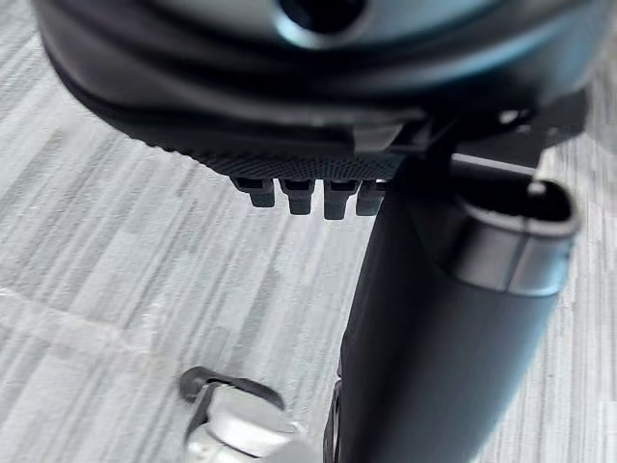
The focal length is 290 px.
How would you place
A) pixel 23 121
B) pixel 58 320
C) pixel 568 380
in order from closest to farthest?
1. pixel 58 320
2. pixel 23 121
3. pixel 568 380

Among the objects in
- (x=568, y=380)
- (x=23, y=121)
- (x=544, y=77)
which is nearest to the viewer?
(x=544, y=77)

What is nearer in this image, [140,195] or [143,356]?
[143,356]

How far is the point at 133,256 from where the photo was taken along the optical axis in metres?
0.53

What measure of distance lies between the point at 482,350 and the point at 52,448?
65.2 centimetres

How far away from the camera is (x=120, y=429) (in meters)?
0.46

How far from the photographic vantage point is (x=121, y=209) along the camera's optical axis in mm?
541

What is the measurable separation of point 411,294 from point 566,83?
0.04 metres

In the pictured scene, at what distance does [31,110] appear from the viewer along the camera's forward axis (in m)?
0.54

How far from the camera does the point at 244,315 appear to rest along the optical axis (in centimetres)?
56.4

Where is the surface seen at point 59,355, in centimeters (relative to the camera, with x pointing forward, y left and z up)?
(45.7, 41.9, -17.6)

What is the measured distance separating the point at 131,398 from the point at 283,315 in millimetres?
286

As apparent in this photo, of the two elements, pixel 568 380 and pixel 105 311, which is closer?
pixel 105 311

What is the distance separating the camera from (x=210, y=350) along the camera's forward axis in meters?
0.53

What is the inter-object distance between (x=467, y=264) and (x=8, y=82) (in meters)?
0.86

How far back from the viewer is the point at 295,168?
0.230 feet

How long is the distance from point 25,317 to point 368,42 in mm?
647

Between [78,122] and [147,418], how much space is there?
56.6cm

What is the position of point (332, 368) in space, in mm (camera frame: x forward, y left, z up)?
(597, -25, -257)

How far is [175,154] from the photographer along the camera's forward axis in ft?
1.98

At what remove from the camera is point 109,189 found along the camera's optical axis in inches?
21.39

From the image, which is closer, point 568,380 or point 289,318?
point 289,318

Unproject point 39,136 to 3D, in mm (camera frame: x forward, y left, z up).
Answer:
(526, 523, 203)
